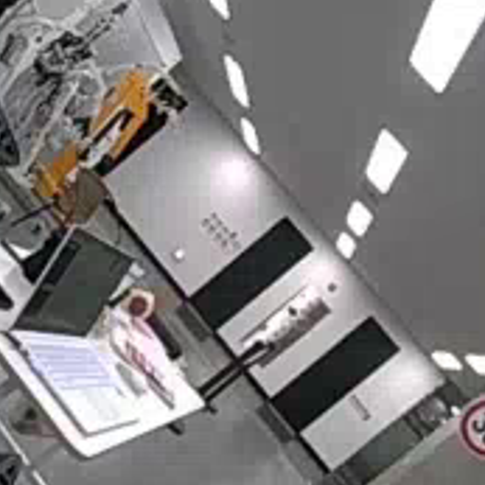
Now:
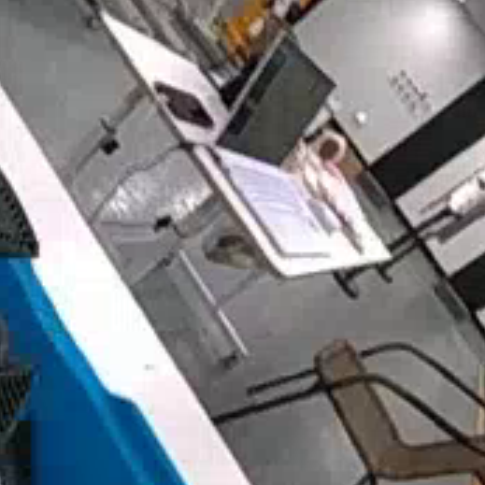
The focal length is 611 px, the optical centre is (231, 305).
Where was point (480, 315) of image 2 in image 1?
[304, 433]
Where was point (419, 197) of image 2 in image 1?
[238, 326]
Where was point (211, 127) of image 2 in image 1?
[10, 308]
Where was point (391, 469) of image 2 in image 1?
out of view
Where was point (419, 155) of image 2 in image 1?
[233, 288]
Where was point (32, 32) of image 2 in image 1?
out of view
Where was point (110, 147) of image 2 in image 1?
out of view
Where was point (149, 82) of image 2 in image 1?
out of view
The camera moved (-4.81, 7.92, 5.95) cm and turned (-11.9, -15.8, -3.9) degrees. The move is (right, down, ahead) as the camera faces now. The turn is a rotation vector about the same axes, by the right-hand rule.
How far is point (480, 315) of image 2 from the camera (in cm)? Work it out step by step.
Match in image 1: (304, 433)
Lens distortion: small
Corrected for the turn = (304, 433) rotated by (11.9, 15.8, 3.9) degrees = (477, 319)
Parallax in y = 319 - 315 = 4 px, too small to triangulate
Estimated depth ≈ 927.4 cm
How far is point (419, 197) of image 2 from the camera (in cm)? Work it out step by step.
Match in image 1: (238, 326)
Lens distortion: small
Corrected for the turn = (238, 326) rotated by (11.9, 15.8, 3.9) degrees = (416, 202)
Parallax in y = 202 - 197 = 5 px, too small to triangulate
Estimated depth ≈ 894.4 cm
